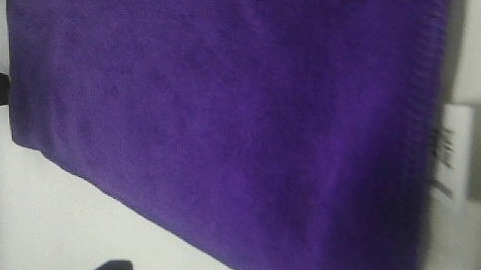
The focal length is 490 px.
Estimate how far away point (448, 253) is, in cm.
11.8
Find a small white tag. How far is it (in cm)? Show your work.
Location: (451, 144)
Edges: (446, 205), (455, 105)
Size in the image = √((455 - 446)² + (205 - 105)²) = 100 px
Real size ≈ 2.4 cm
Depth = focal length · real size / size in the image = 490 · 2.4 / 100 = 11.8 cm
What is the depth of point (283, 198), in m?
0.150
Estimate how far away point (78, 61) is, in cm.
21.5
